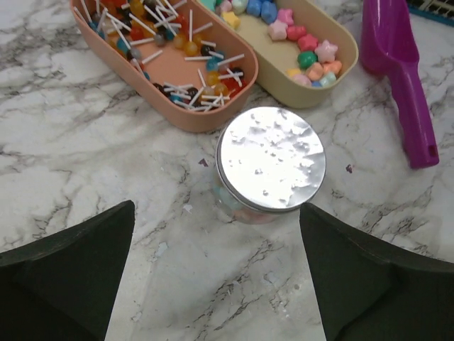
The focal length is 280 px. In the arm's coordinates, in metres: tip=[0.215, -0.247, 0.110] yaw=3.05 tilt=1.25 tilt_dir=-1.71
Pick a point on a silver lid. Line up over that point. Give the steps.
Silver lid: pixel (270, 154)
Spot straight below the gripper: (202, 237)
Gap right in the image: about 0.043 m
Gap up in the image: about 0.052 m
Image right, in the arm's axes = (cos(yaw), sin(yaw)) = (cos(3.05), sin(3.05)) = (-0.996, 0.091)
Image up, in the arm's axes = (-sin(yaw), cos(yaw)) = (-0.091, -0.996)
Move = gap right * image right + gap up * image up = 0.043 * (-0.996, 0.091) + 0.052 * (-0.091, -0.996) = (-0.048, -0.048) m
Goal = tip + move = (0.215, -0.247) + (-0.048, -0.048) = (0.167, -0.295) m
Distance to move = sqrt((-0.048)^2 + (-0.048)^2) = 0.068 m
Lined up before the move (within 0.02 m)? 0.068 >= 0.02, so no
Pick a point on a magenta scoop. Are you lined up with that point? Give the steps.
Magenta scoop: pixel (388, 50)
Spot straight below the gripper: (202, 237)
Gap right in the image: about 0.212 m
Gap up in the image: about 0.222 m
Image right, in the arm's axes = (cos(yaw), sin(yaw)) = (cos(3.05), sin(3.05)) = (-0.996, 0.091)
Image up, in the arm's axes = (-sin(yaw), cos(yaw)) = (-0.091, -0.996)
Move = gap right * image right + gap up * image up = 0.212 * (-0.996, 0.091) + 0.222 * (-0.091, -0.996) = (-0.231, -0.202) m
Goal = tip + move = (0.215, -0.247) + (-0.231, -0.202) = (-0.016, -0.449) m
Distance to move = sqrt((-0.231)^2 + (-0.202)^2) = 0.307 m
Lined up (within 0.02 m)? 0.307 >= 0.02, so no
